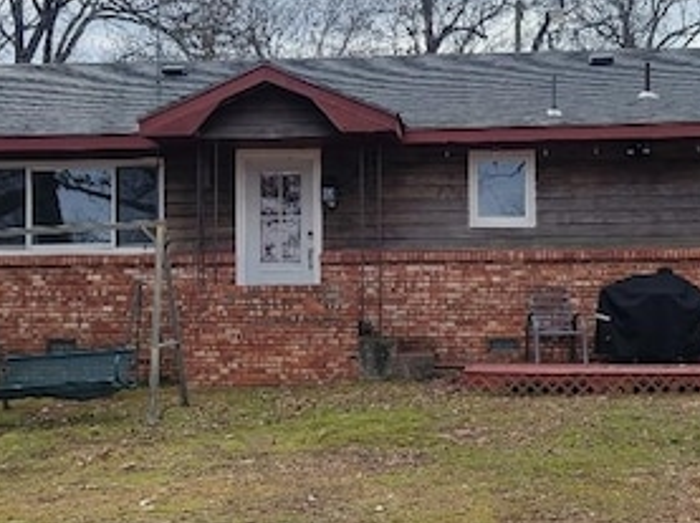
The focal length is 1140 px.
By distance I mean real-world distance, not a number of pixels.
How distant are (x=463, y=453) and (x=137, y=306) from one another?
18.2 ft

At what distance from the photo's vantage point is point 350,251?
14084 mm

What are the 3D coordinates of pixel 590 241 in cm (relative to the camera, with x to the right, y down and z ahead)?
(300, -25, 1421)

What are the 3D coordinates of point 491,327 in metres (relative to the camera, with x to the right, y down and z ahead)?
(1.71, 0.80, 13.76)

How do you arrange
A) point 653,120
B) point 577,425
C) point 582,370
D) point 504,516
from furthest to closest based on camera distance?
1. point 653,120
2. point 582,370
3. point 577,425
4. point 504,516

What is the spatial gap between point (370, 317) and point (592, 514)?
24.3 ft

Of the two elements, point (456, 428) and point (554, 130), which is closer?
point (456, 428)

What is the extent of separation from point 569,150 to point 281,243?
3.83m

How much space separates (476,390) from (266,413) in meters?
2.38

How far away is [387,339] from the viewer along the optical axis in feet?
44.2

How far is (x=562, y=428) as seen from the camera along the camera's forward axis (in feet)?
30.9

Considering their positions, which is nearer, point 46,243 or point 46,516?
point 46,516

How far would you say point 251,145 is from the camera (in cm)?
1430

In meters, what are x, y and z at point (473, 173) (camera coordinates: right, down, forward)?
(1.57, -1.11, 14.40)

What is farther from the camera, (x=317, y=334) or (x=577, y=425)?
(x=317, y=334)

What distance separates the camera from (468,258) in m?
13.8

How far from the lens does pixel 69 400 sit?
39.0 feet

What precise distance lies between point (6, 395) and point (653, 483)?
6050 millimetres

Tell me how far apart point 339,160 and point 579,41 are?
20037 millimetres

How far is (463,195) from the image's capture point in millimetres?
14362

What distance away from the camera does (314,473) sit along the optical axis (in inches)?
309

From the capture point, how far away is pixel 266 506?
22.4ft

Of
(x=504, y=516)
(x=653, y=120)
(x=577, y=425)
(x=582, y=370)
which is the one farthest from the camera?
(x=653, y=120)
